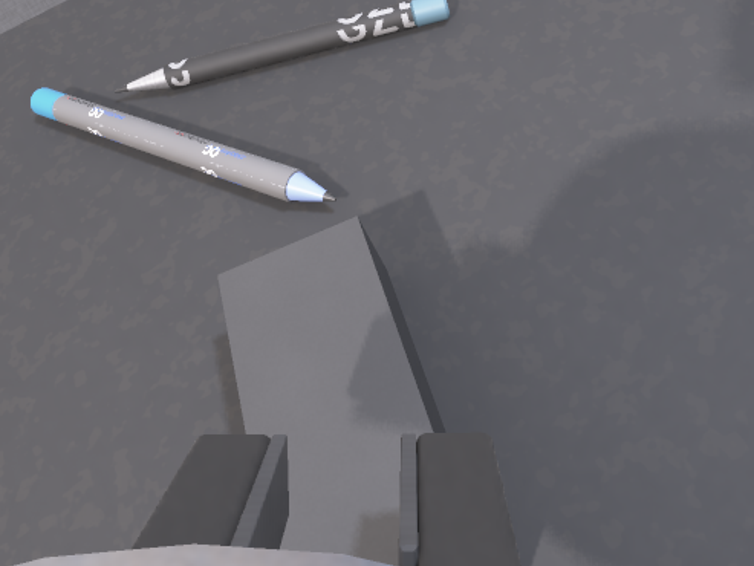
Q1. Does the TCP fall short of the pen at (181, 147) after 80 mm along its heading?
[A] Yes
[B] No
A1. [A]

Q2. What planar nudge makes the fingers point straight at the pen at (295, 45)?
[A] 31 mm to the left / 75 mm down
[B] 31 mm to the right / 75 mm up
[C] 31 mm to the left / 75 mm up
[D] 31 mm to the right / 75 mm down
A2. [C]

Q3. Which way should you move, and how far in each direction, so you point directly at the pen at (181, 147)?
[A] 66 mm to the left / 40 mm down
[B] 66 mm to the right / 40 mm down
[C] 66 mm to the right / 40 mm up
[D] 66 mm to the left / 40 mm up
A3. [D]

